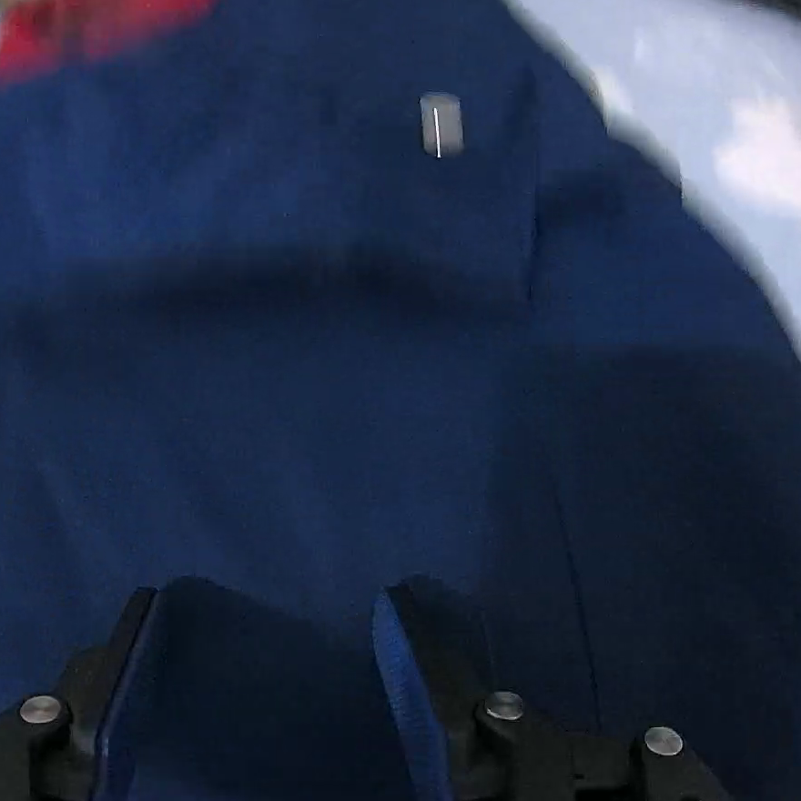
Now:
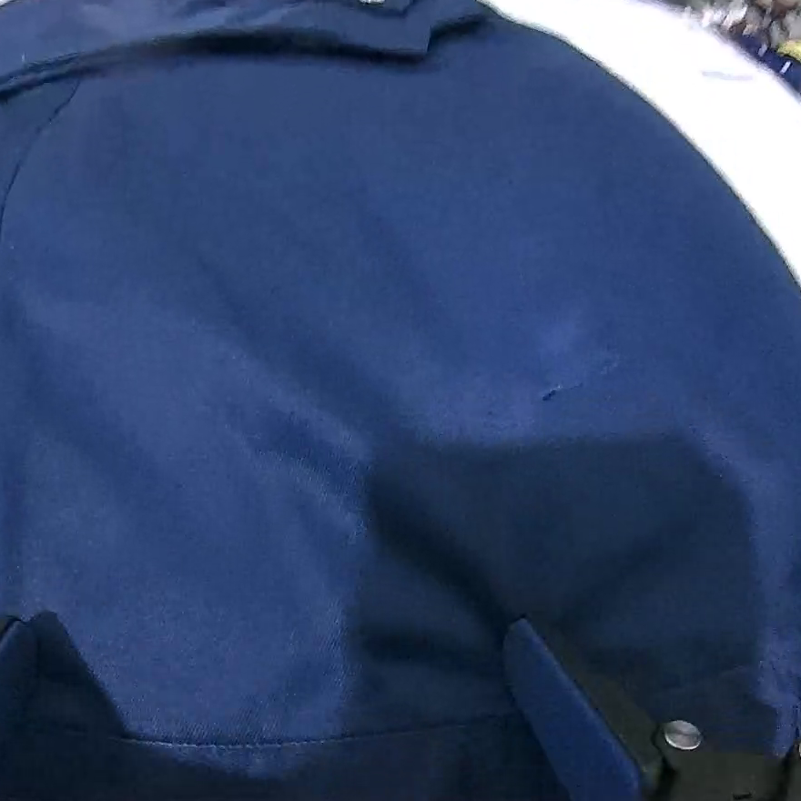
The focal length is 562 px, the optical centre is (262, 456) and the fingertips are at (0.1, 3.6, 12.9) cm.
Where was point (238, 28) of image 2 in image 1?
[249, 238]
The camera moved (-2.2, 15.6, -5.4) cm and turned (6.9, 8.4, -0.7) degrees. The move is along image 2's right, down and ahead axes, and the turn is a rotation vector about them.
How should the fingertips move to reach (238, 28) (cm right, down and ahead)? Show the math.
Match in image 1: (249, 238)
Lens distortion: too large to triangulate
Depth by eye ~ 20.8 cm
Right of the camera ~ -1.2 cm
Down from the camera ~ -20.2 cm
From the fingertips = (right, down, depth) - fingertips = (-1.2, -20.2, 20.8) - (0.1, 3.6, 12.9) = (-1.3, -23.8, 7.9) cm
Would the fingertips close on that exact spot? no
